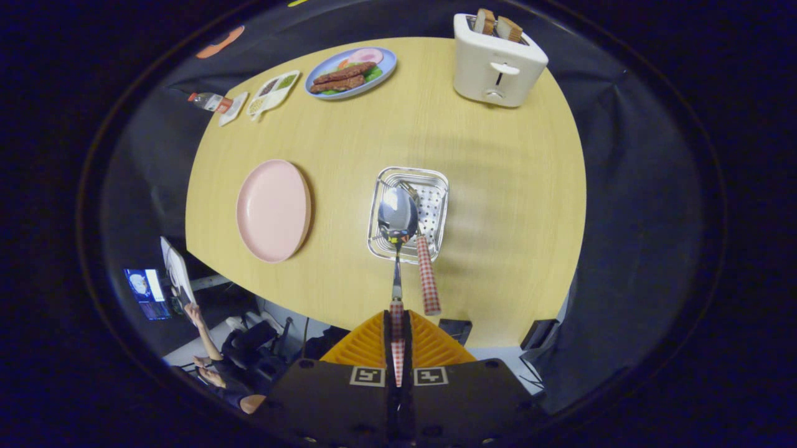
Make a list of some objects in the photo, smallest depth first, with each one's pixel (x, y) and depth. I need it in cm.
grilled sausage: [355, 81]; 26.3 cm
pink plate: [274, 212]; 33.8 cm

